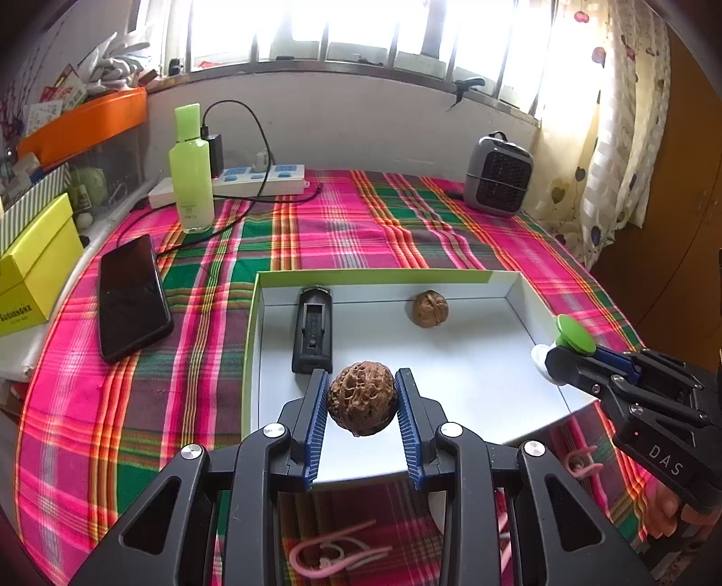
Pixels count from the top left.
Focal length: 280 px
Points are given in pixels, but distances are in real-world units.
distance from the point at <337, 299> to the point at <465, 318> = 4.5 inches
distance from the point at <469, 303> to the point at <207, 206> = 12.1 inches
distance from the point at <203, 464> to the point at <436, 305> = 7.4 inches
the point at <207, 206> distance from lens = 10.9 inches
camera range to the point at <436, 305> = 8.3 inches
the point at <465, 318> camera range = 9.2 inches
the point at <474, 94> z distance from camera = 18.4 inches
the point at <469, 303> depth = 9.9 inches
